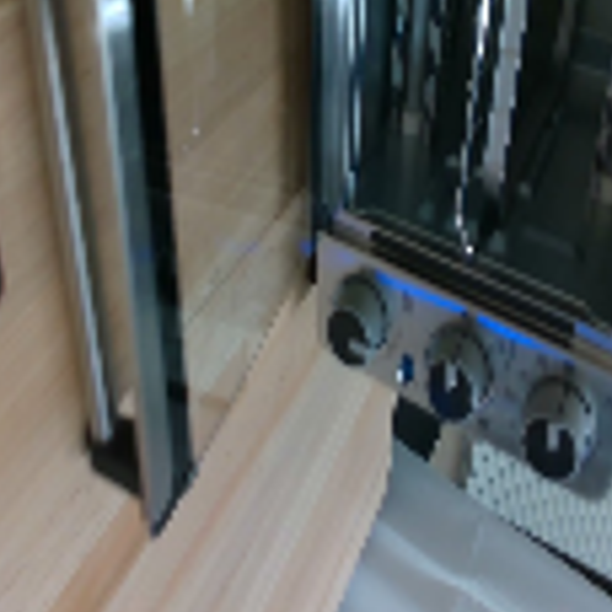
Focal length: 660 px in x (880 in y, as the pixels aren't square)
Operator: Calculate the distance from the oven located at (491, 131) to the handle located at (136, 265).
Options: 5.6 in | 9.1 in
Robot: 9.1 in
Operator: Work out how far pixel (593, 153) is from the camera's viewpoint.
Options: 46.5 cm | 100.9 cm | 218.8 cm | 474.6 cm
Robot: 46.5 cm
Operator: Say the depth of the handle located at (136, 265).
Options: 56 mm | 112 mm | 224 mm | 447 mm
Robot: 224 mm
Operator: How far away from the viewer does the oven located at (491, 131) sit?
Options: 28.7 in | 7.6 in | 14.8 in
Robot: 14.8 in
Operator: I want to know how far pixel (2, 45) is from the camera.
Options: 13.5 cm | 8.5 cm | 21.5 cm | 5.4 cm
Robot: 21.5 cm
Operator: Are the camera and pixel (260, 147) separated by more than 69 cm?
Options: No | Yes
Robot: No
